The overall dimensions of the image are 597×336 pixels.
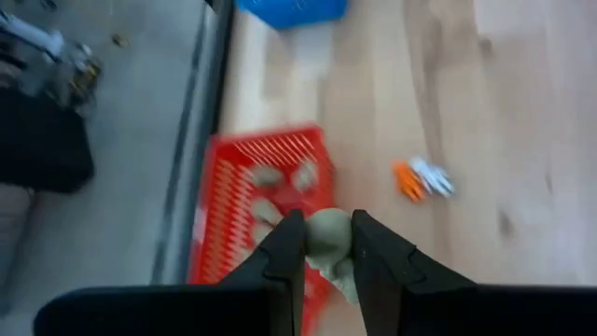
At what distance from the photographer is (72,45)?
8.504 feet

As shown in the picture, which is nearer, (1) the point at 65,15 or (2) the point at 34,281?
(2) the point at 34,281

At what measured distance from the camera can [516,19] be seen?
23.9 cm

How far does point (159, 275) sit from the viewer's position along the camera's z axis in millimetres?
1500

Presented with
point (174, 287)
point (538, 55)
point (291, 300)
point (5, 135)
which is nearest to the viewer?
point (174, 287)

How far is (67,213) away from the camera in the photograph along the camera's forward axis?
2.037m

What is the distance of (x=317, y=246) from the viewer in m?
0.103

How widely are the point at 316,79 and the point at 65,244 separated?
7.660 feet

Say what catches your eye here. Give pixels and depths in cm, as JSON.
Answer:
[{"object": "beige-grey trinket", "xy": [328, 233], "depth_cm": 10.3}, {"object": "red basket", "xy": [244, 201], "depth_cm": 29.8}]

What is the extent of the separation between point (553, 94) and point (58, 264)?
254.7 centimetres

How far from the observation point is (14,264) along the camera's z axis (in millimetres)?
2190

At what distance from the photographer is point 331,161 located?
0.914 ft

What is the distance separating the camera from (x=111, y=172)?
6.303ft

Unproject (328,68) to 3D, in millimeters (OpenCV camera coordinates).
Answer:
(28, -105, 312)

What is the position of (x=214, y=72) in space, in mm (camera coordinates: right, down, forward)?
(-106, -120, 368)

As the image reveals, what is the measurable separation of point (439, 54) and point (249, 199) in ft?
0.720

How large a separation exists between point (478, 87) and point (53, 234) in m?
2.643

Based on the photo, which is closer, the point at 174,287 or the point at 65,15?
the point at 174,287
